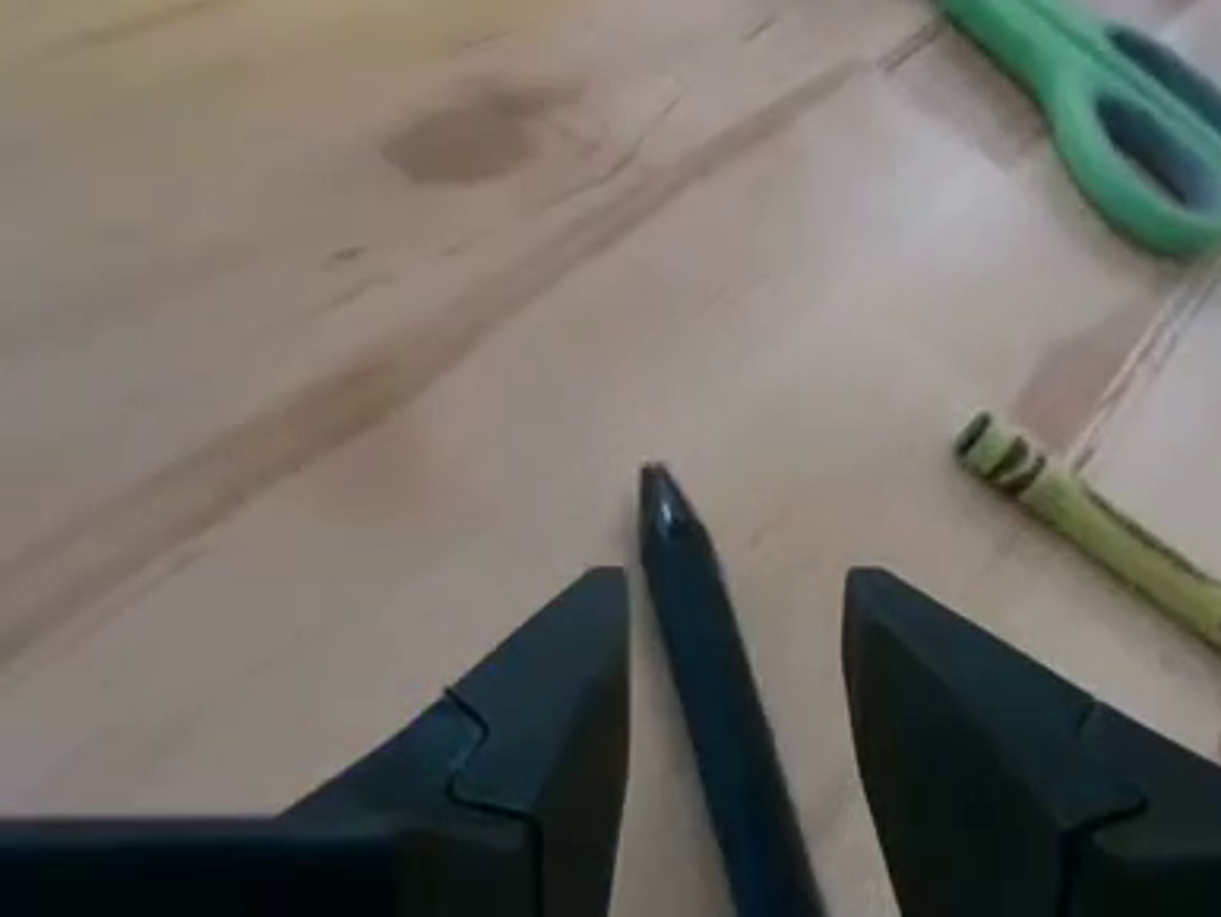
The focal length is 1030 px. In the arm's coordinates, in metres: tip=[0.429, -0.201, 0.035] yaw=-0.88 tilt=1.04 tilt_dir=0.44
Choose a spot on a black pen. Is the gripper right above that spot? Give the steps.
Black pen: pixel (725, 722)
Spot straight below the gripper: (643, 725)
Gap right in the picture: about 0.009 m
Gap up in the picture: about 0.000 m
Picture right, in the arm's axes = (cos(yaw), sin(yaw)) = (cos(-0.88), sin(-0.88)) = (0.637, -0.771)
Picture up, in the arm's axes = (-sin(yaw), cos(yaw)) = (0.771, 0.637)
Move = gap right * picture right + gap up * picture up = 0.009 * (0.637, -0.771) + 0.000 * (0.771, 0.637) = (0.006, -0.007) m
Target = tip + move = (0.429, -0.201) + (0.006, -0.007) = (0.435, -0.208) m
Distance to move = sqrt(0.006^2 + (-0.007)^2) = 0.009 m
Lined up (within 0.02 m)? 0.009 < 0.02, so yes
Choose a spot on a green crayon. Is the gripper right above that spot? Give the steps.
Green crayon: pixel (1178, 586)
Spot straight below the gripper: (643, 725)
Gap right in the picture: about 0.093 m
Gap up in the picture: about 0.034 m
Picture right, in the arm's axes = (cos(yaw), sin(yaw)) = (cos(-0.88), sin(-0.88)) = (0.637, -0.771)
Picture up, in the arm's axes = (-sin(yaw), cos(yaw)) = (0.771, 0.637)
Move = gap right * picture right + gap up * picture up = 0.093 * (0.637, -0.771) + 0.034 * (0.771, 0.637) = (0.085, -0.050) m
Target = tip + move = (0.429, -0.201) + (0.085, -0.050) = (0.514, -0.251) m
Distance to move = sqrt(0.085^2 + (-0.050)^2) = 0.099 m
Lined up (within 0.02 m)? 0.099 >= 0.02, so no
